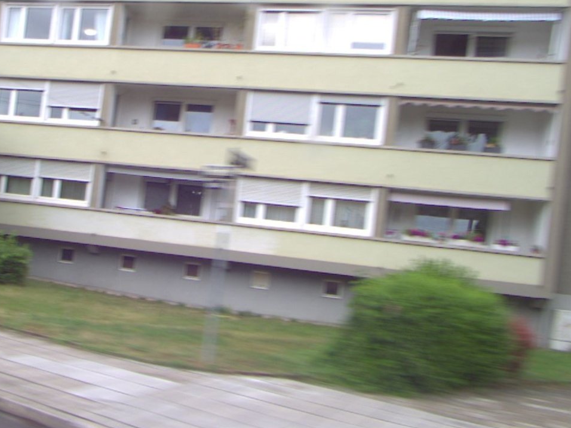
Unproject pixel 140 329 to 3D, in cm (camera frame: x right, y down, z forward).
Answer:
(-264, 202, 1039)

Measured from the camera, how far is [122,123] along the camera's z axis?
21312 mm

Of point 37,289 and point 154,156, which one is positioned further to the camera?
point 154,156

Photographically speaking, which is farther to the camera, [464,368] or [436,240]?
[436,240]

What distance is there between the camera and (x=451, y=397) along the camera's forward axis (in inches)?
346

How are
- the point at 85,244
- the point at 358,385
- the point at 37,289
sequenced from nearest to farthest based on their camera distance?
the point at 358,385, the point at 37,289, the point at 85,244

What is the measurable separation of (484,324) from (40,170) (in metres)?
16.0

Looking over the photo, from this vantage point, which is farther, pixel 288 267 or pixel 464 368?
pixel 288 267

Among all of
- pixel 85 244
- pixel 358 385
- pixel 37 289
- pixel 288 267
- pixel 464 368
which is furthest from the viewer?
pixel 85 244

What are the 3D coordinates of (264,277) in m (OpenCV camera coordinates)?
(-0.73, 2.08, 19.98)

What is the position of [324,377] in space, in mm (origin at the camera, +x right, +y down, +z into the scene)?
(526, 2229, 8461)

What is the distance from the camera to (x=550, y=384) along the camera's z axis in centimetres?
1100

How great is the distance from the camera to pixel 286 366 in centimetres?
861

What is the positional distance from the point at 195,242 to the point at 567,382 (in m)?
11.4

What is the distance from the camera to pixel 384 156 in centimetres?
1927

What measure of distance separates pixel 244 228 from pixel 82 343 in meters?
11.3

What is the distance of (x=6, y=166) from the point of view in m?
20.1

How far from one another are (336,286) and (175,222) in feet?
18.5

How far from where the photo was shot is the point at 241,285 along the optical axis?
19.8 m

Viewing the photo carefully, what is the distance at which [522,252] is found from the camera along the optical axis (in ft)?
66.2

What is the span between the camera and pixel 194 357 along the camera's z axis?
8.40 metres

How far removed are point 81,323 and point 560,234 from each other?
1438cm

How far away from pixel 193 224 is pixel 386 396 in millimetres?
12329
